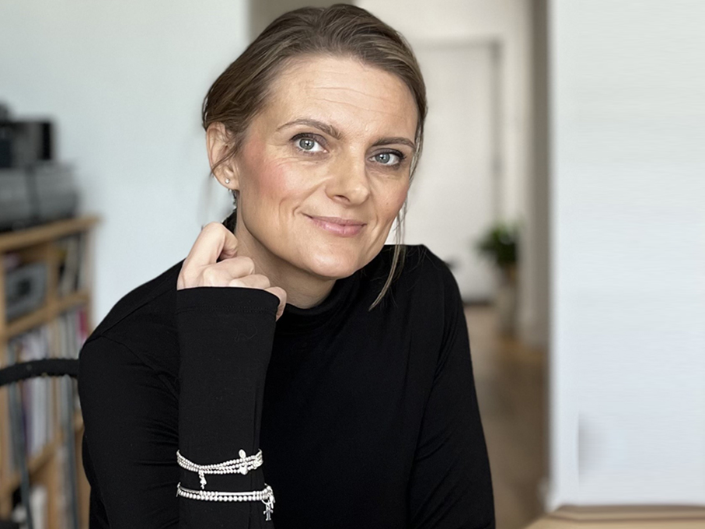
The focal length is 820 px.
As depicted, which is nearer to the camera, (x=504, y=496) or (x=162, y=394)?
(x=162, y=394)

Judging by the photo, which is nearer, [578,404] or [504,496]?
[578,404]

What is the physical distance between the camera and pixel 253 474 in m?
0.69

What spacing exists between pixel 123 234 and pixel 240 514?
200 cm

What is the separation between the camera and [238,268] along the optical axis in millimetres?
753

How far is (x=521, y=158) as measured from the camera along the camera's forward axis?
6368 millimetres

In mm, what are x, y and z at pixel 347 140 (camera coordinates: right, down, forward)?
(-6, -126, 832)

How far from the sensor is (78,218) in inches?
97.0

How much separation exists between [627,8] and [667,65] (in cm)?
18

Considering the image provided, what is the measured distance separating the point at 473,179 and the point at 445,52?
1042 mm

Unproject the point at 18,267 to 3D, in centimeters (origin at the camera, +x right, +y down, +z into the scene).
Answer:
(-93, 1, 224)

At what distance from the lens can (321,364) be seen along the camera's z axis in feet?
3.09

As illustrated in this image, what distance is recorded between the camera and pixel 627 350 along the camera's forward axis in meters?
1.25

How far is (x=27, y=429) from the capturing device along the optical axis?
2139 mm

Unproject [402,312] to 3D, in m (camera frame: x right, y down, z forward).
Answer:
(0.06, 0.06, 1.00)

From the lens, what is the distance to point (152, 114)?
8.16 ft

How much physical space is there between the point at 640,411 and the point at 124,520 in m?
0.78

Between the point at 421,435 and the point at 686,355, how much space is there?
34 cm

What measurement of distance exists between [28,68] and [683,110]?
209 centimetres

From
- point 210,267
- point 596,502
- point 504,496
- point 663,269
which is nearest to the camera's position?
point 596,502

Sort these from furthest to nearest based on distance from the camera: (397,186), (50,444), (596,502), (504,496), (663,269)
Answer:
(504,496)
(50,444)
(663,269)
(397,186)
(596,502)

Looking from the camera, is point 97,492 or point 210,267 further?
point 97,492

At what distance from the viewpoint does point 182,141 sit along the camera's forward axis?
2485 mm
